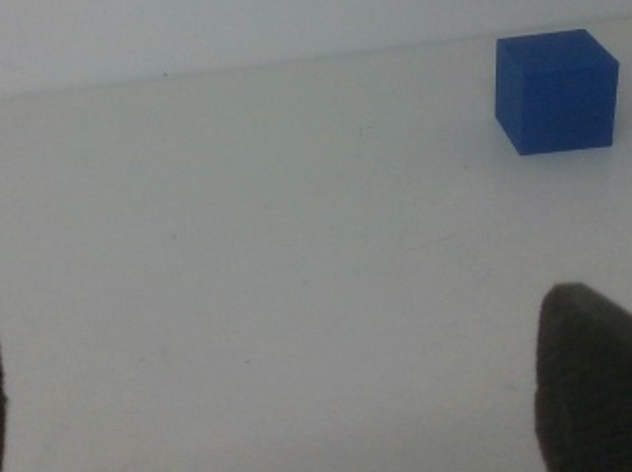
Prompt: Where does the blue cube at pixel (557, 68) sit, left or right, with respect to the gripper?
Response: right

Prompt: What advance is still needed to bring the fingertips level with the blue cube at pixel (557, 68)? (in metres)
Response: about 0.35 m

